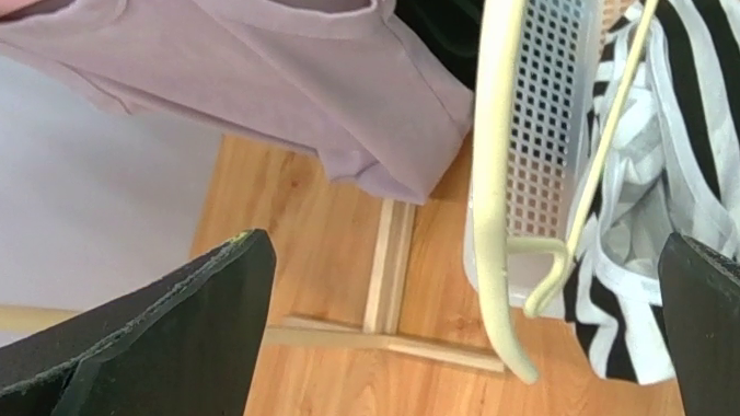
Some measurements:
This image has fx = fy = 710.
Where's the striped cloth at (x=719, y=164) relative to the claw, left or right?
right

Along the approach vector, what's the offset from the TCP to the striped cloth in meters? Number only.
0.221

